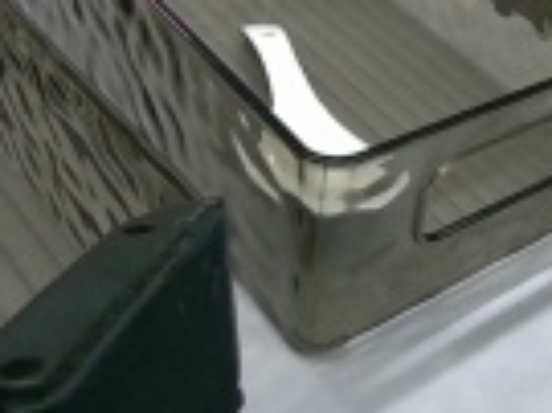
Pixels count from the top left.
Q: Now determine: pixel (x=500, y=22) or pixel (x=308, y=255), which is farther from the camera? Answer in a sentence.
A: Pixel (x=500, y=22) is further away.
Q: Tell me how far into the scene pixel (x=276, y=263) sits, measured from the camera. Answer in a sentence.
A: Pixel (x=276, y=263) sits about 25.4 cm away.
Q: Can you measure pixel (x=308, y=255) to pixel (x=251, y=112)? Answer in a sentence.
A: That's roughly 4.0 cm.
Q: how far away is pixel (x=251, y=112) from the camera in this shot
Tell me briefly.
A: Estimated at 23.1 cm.
